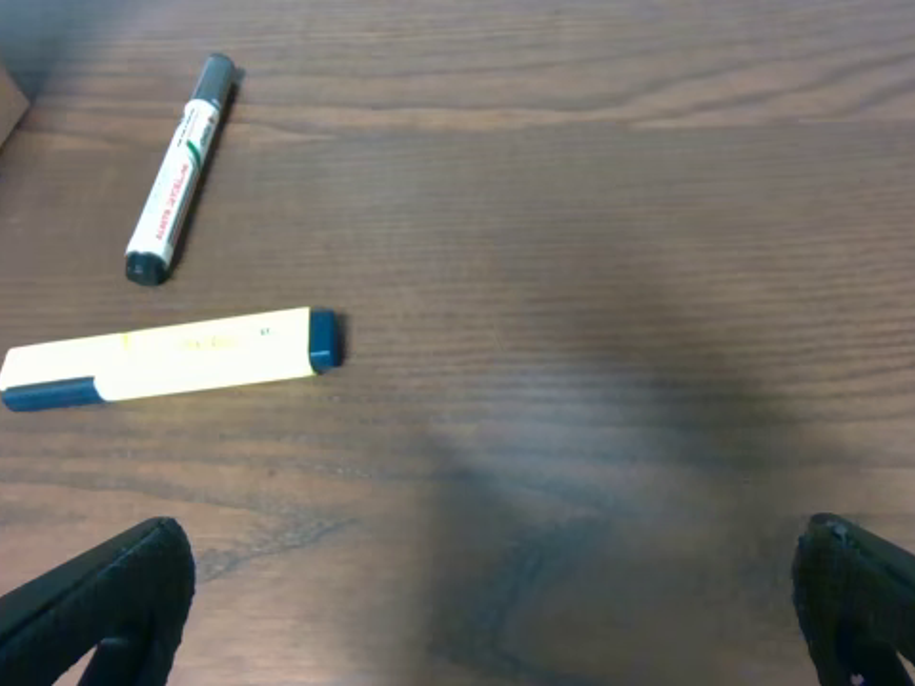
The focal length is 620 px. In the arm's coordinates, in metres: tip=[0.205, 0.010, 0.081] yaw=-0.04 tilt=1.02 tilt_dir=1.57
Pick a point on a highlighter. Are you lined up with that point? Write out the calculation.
Highlighter: at (172, 359)
Where the gripper would land if lowered vertically: (507, 650)
Offset right in the image ≈ -0.116 m
Offset up in the image ≈ 0.088 m
Image right, in the arm's axes = (cos(yaw), sin(yaw)) = (cos(-0.04), sin(-0.04)) = (0.999, -0.040)
Image up, in the arm's axes = (-sin(yaw), cos(yaw)) = (0.040, 0.999)
Move = offset right · image right + offset up · image up = -0.116 · (0.999, -0.040) + 0.088 · (0.040, 0.999) = (-0.112, 0.093) m
Goal = tip + move = (0.205, 0.010) + (-0.112, 0.093) = (0.093, 0.103) m
Distance to move = √((-0.112)² + 0.093²) = 0.146 m
Lined up (within 0.02 m)? 0.146 ≥ 0.02, so no
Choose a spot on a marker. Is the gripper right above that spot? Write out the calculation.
Marker: at (182, 164)
Where the gripper would land if lowered vertically: (507, 650)
Offset right in the image ≈ -0.141 m
Offset up in the image ≈ 0.188 m
Image right, in the arm's axes = (cos(yaw), sin(yaw)) = (cos(-0.04), sin(-0.04)) = (0.999, -0.040)
Image up, in the arm's axes = (-sin(yaw), cos(yaw)) = (0.040, 0.999)
Move = offset right · image right + offset up · image up = -0.141 · (0.999, -0.040) + 0.188 · (0.040, 0.999) = (-0.133, 0.193) m
Goal = tip + move = (0.205, 0.010) + (-0.133, 0.193) = (0.072, 0.203) m
Distance to move = √((-0.133)² + 0.193²) = 0.234 m
Lined up (within 0.02 m)? 0.234 ≥ 0.02, so no
